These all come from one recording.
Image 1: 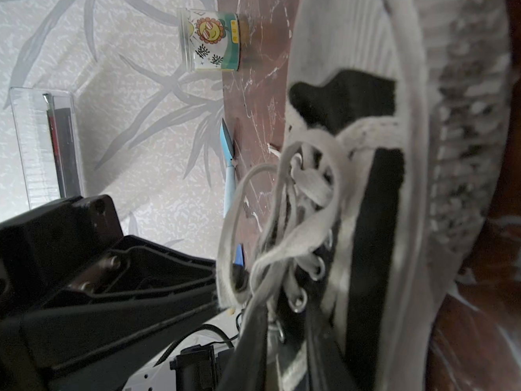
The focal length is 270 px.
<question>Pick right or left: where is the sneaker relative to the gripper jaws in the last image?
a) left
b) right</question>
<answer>b) right</answer>
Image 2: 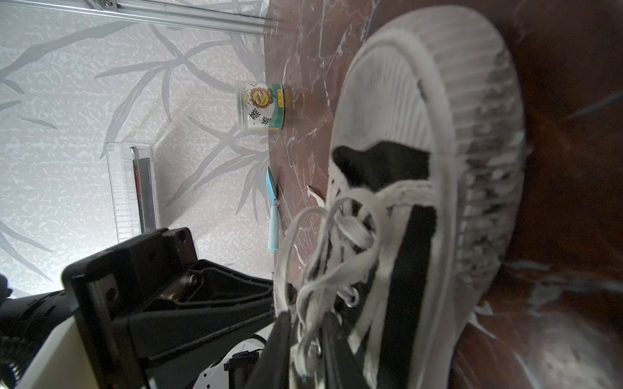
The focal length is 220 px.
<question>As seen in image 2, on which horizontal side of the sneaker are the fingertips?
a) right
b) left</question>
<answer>b) left</answer>
